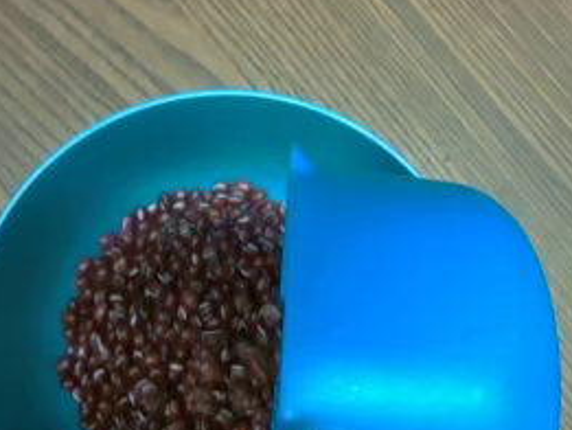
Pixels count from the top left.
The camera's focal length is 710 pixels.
**The bowl seen at (18,365) — depth? Tell me briefly.**
The camera sees the bowl seen at (18,365) at a depth of 248 mm.

**distance camera the spot at (518,130)
Tell me briefly.**
The distance from the camera to the spot at (518,130) is 354 mm.

**Please determine whether the beans seen at (169,354) is closer to the camera than the scoop seen at (424,376).**
No.

**distance camera the spot at (3,299)
Tell me briefly.**
The spot at (3,299) lies at roughly 238 mm from the camera.

